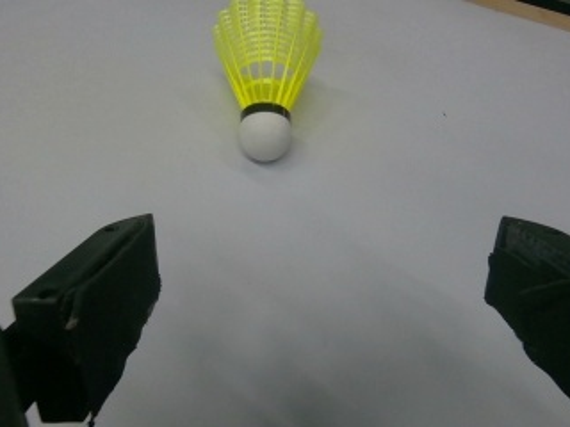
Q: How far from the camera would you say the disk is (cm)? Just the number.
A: Can't see any disk.
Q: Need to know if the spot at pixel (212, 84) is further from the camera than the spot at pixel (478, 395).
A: Yes.
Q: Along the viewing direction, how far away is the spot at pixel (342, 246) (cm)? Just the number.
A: 17.6
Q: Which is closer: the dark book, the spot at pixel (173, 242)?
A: Not in view.
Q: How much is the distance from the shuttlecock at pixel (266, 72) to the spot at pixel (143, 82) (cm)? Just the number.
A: 9.1
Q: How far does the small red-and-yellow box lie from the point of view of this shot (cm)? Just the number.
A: Can't see any small red-and-yellow box.
